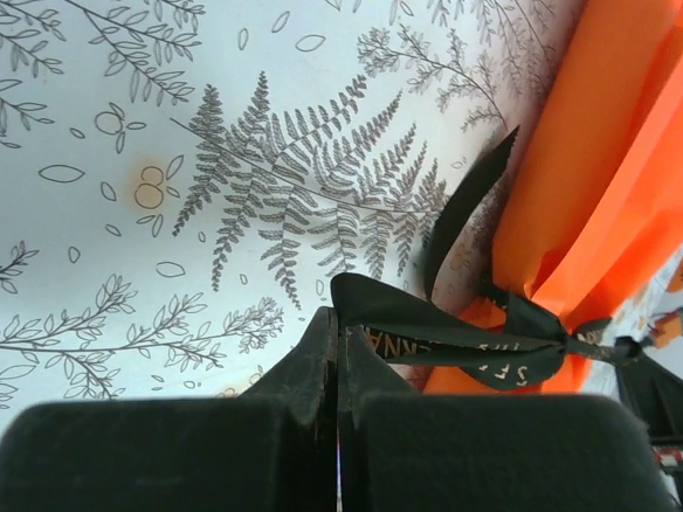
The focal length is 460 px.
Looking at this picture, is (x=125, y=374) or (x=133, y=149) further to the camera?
(x=125, y=374)

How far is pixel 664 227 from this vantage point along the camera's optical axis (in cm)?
33.1

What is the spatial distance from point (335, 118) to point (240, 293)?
78 mm

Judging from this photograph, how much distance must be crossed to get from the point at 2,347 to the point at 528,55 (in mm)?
268

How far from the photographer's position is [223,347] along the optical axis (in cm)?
18.2

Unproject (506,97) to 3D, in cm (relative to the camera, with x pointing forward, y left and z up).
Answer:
(24.9, -8.9, 8.6)

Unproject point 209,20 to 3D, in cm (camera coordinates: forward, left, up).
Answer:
(13.6, 3.9, 7.1)

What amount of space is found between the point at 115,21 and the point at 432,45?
130 mm

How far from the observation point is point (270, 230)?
0.18 m

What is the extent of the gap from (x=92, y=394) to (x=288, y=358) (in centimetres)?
9.2

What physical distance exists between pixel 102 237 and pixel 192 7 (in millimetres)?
73

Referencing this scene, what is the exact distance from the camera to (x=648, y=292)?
0.61m

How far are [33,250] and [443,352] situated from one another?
0.458ft

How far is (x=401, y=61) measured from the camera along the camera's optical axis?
0.627ft

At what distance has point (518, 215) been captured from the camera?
0.26 metres

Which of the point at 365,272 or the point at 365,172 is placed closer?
the point at 365,172

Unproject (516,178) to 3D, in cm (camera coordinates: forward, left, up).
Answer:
(27.8, -10.6, 4.7)

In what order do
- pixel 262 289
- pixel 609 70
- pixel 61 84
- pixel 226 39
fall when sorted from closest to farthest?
1. pixel 61 84
2. pixel 226 39
3. pixel 262 289
4. pixel 609 70

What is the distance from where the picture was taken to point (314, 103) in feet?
0.56

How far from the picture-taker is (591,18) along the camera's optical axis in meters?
0.25

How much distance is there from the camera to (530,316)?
0.816 feet

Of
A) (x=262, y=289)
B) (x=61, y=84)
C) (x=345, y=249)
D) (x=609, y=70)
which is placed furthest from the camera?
(x=609, y=70)

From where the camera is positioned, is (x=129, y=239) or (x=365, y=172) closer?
(x=129, y=239)
